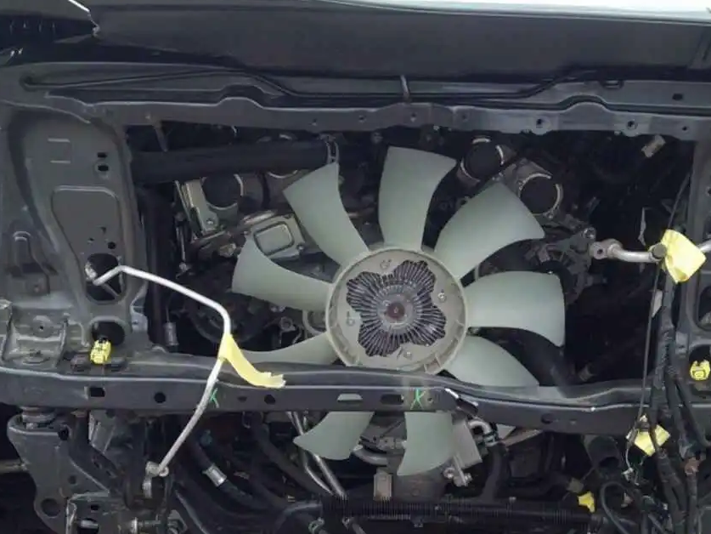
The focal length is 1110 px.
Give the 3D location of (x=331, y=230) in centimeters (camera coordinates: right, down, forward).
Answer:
(-4, -6, 181)

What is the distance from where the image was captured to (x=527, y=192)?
189 cm

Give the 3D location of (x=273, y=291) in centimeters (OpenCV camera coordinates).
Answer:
(-13, 4, 185)

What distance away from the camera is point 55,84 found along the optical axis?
1.62 m

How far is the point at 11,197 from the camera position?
1.69 m

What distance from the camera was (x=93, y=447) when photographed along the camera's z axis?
5.82ft

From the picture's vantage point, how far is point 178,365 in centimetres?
169

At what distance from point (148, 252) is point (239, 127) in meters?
0.24

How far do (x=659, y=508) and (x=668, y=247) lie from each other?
0.43m

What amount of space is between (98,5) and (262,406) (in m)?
0.61

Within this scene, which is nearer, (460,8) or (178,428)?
(460,8)

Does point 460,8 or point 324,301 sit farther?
point 324,301

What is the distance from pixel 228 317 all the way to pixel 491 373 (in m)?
0.45

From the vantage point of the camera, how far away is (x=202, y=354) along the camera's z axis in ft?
6.70

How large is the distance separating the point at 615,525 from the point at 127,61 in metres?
1.07

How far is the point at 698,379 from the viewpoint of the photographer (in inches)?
65.9

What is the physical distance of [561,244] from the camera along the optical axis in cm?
194

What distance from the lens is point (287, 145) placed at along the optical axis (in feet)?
5.87

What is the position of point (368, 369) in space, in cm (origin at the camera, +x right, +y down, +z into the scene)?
(2, 16, 174)

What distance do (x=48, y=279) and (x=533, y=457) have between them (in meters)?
0.95
